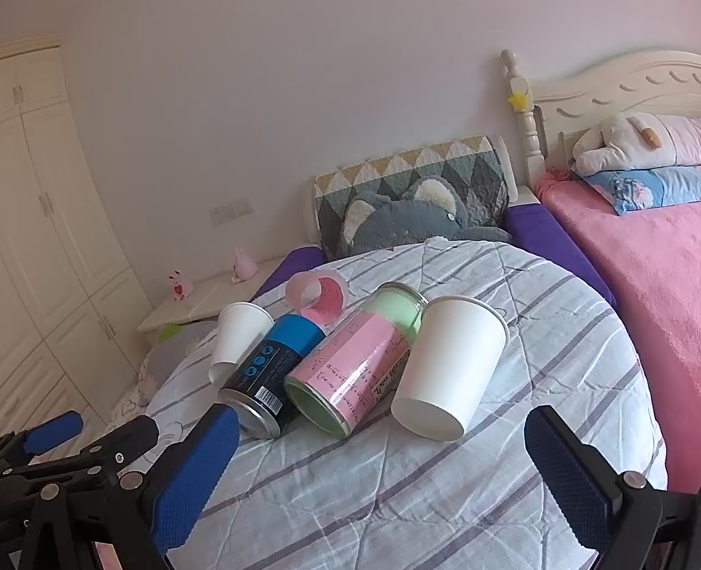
deeper object, the pink-and-green canister vs the surface at (x=280, y=178): the surface at (x=280, y=178)
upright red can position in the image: no upright red can visible
sensor-to-blue-and-black can distance: 10.8 in
